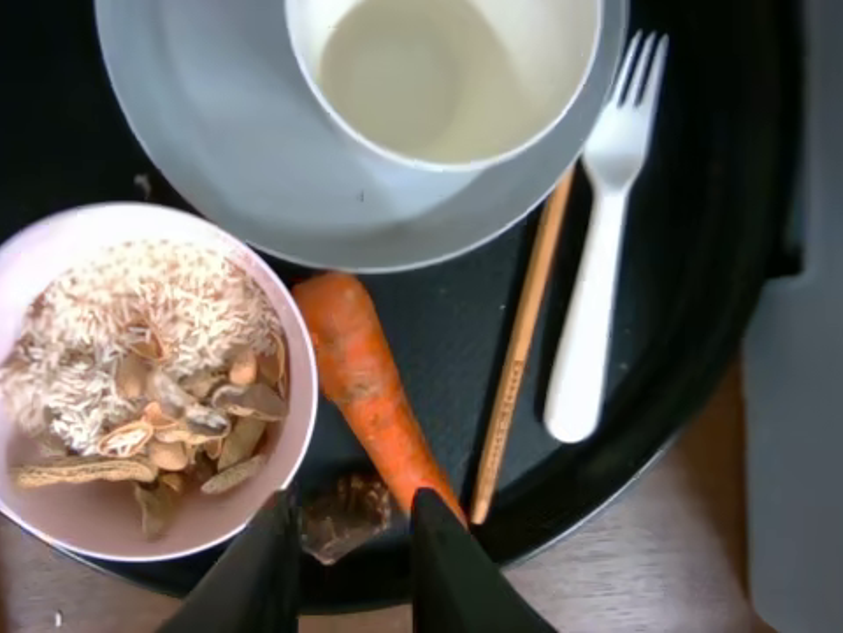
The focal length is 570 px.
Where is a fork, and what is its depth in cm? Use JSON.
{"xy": [596, 264], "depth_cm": 22.8}
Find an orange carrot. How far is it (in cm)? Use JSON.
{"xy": [376, 391], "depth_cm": 21.3}
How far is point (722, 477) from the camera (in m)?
0.26
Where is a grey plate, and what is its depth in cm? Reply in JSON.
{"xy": [218, 167], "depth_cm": 22.2}
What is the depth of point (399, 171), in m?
0.23
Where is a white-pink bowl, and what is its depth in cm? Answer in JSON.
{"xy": [130, 380], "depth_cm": 20.2}
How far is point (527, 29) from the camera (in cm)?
21.7
